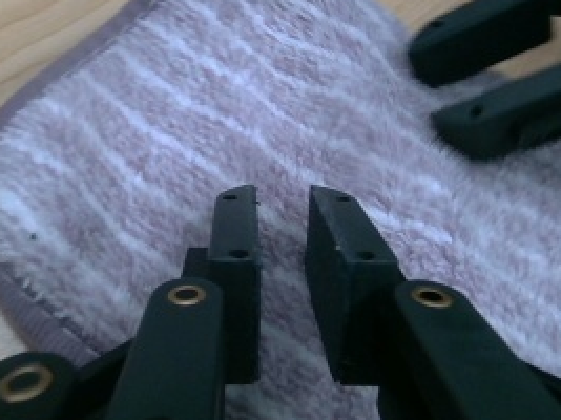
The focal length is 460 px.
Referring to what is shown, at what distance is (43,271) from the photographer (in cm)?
8.6

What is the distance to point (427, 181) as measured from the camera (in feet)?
0.393

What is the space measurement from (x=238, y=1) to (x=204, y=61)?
3.4 centimetres

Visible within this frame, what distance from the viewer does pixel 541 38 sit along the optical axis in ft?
0.477

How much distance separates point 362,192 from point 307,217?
16 mm

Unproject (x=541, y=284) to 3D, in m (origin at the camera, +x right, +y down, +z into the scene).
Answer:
(0.059, 0.017, 0.109)

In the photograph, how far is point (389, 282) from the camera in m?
0.075

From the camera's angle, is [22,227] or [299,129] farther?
[299,129]

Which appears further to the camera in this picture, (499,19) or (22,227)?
(499,19)

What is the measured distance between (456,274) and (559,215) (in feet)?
0.143

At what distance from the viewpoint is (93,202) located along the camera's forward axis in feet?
0.315

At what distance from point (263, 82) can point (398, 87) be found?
0.044 meters

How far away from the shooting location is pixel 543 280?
0.360 ft

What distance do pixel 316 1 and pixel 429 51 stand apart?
0.150ft

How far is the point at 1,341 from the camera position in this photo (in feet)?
0.296

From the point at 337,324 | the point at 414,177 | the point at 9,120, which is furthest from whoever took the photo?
the point at 414,177

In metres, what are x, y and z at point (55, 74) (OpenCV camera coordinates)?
(-0.059, -0.035, 0.113)

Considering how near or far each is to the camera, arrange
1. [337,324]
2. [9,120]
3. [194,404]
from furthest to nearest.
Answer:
1. [9,120]
2. [337,324]
3. [194,404]

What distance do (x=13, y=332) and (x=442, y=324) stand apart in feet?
0.257

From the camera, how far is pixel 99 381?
2.44 inches

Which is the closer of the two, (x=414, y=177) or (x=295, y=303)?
(x=295, y=303)

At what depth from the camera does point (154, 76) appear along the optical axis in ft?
0.408

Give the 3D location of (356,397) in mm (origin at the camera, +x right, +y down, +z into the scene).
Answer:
(14, 35, 88)
